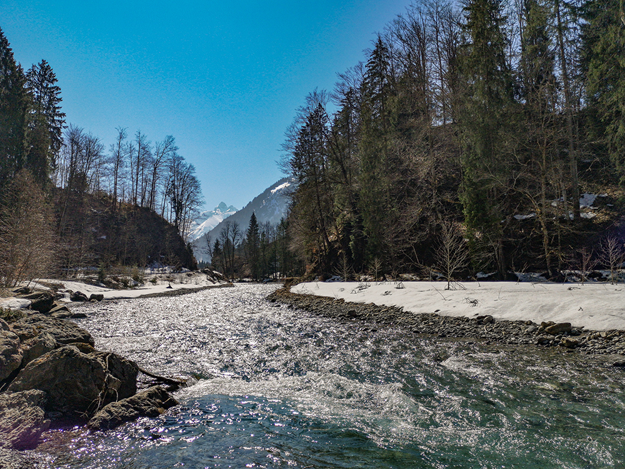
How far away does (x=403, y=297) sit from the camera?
13.8 metres

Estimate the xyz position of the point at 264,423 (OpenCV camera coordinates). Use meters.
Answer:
(-0.69, 2.68, 4.42)

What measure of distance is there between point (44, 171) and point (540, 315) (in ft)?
121

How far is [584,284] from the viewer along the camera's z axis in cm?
1125

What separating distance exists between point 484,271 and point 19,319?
64.2 feet

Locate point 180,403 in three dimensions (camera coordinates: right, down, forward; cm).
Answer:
(-213, 274, 505)

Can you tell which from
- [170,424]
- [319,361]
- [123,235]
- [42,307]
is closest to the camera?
[170,424]

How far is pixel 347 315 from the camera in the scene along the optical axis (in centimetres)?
1355

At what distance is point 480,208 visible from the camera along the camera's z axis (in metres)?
17.9

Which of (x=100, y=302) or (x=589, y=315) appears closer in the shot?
(x=589, y=315)

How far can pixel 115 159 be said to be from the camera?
144ft

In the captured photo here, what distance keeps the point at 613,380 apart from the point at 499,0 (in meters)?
24.4

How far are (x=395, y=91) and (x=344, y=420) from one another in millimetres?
30414

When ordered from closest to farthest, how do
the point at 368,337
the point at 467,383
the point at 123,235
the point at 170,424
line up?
the point at 170,424 < the point at 467,383 < the point at 368,337 < the point at 123,235

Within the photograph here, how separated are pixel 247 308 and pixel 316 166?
16456mm

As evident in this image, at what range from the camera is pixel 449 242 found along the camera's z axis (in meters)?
13.6

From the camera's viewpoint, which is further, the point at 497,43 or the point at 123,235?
the point at 123,235

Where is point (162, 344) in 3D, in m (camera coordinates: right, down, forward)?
(-4.31, 3.18, 8.98)

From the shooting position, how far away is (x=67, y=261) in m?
28.1

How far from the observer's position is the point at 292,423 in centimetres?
443

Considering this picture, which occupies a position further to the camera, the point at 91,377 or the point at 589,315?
the point at 589,315

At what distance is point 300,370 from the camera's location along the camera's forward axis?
6797 millimetres

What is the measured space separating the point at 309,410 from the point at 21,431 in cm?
356
